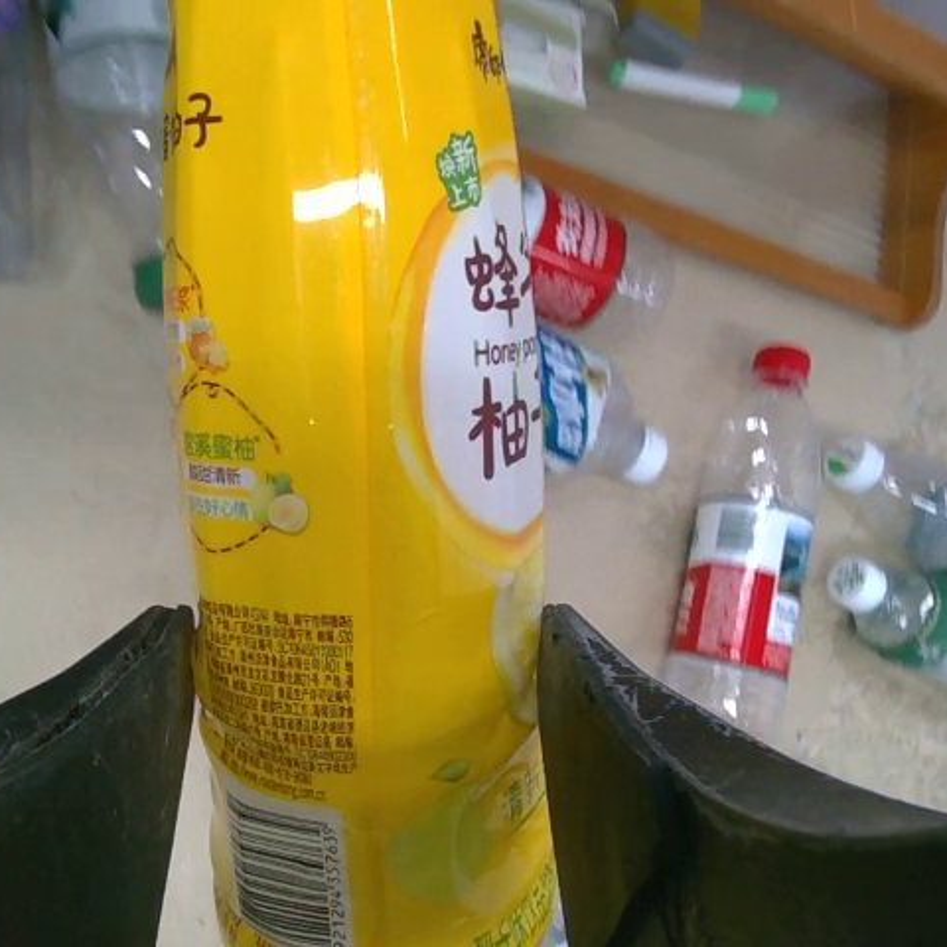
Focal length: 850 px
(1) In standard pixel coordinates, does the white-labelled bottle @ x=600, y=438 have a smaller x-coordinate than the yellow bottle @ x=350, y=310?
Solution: no
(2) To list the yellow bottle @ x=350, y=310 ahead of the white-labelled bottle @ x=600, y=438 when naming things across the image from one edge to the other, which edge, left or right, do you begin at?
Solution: left
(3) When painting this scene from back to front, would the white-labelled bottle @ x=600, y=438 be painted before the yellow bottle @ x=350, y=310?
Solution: yes
